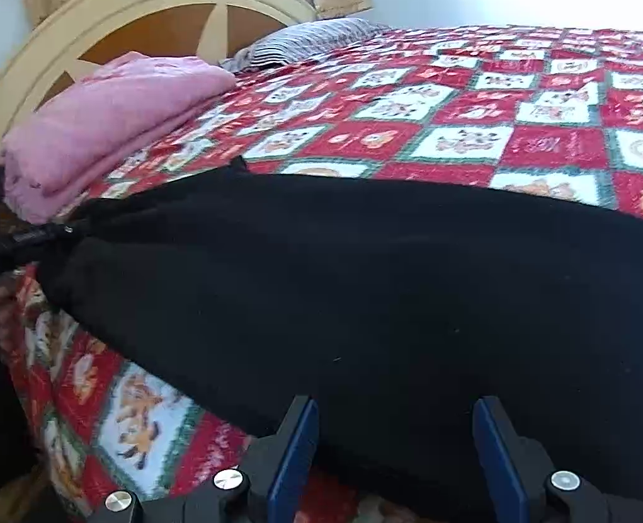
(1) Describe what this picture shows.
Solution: A black cloth lies spread across a bed with a red, white and green patterned cover, with a folded pink blanket and a striped pillow near the headboard and gripper fingers at the bottom edge.
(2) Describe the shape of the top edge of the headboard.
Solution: The top edge of the headboard is curved like an arch.
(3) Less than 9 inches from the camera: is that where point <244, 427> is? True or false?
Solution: true
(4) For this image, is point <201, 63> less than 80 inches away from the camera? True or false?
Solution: true
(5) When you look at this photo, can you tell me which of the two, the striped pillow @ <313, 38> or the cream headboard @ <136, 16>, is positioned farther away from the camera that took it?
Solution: the striped pillow
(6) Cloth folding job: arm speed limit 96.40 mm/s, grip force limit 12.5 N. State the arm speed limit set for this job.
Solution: 96.40 mm/s
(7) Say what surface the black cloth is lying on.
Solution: It is lying on a bed with a patterned cover.
